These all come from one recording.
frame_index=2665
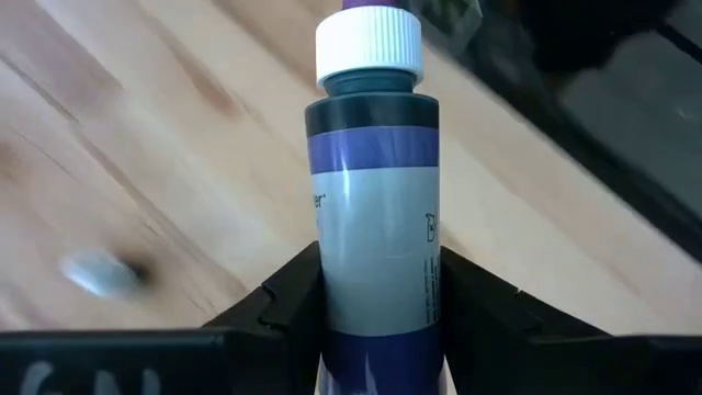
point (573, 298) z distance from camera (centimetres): 21.9
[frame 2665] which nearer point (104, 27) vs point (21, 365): point (21, 365)
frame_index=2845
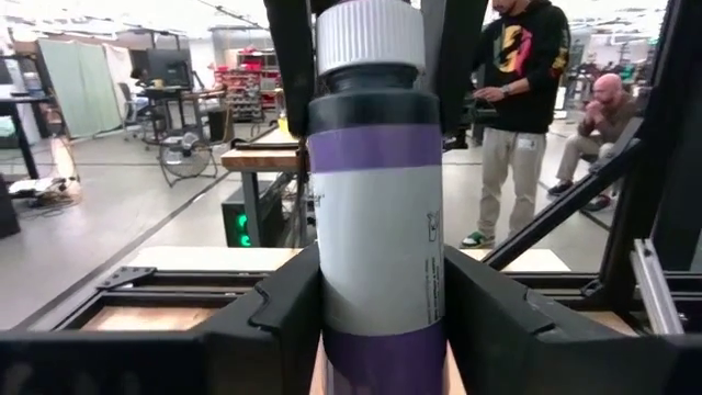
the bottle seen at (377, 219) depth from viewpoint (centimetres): 7.4
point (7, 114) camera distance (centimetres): 340.6
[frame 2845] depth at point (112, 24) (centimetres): 494.6
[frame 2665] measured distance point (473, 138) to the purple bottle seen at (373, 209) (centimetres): 19.4
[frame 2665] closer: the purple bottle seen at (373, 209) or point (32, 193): purple bottle seen at (373, 209)
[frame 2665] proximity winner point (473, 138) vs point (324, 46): point (324, 46)
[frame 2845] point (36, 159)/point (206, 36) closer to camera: point (36, 159)
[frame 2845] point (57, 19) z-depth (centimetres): 459.9
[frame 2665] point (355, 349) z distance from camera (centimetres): 7.7
